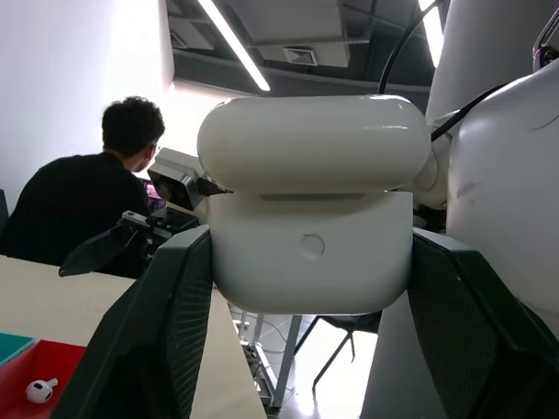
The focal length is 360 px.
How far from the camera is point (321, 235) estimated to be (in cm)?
8.8

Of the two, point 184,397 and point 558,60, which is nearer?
point 184,397

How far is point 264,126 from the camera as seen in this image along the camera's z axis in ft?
0.247

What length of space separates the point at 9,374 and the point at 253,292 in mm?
345

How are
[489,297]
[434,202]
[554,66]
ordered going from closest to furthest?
[489,297]
[554,66]
[434,202]

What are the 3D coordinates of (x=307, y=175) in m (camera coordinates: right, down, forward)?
(0.006, -0.007, 0.078)

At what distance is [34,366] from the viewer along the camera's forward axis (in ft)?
1.139

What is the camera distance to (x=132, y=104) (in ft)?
3.370

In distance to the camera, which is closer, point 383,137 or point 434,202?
point 383,137

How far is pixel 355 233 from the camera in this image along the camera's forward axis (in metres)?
0.087

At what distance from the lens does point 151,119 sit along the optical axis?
104.5 cm

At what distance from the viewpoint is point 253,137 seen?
7.5 centimetres

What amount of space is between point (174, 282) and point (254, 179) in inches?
1.06

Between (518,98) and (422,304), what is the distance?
0.177 m

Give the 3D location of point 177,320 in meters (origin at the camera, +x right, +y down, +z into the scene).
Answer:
(-0.019, 0.020, 0.066)

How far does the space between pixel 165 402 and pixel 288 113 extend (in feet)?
0.200

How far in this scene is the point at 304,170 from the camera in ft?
0.253
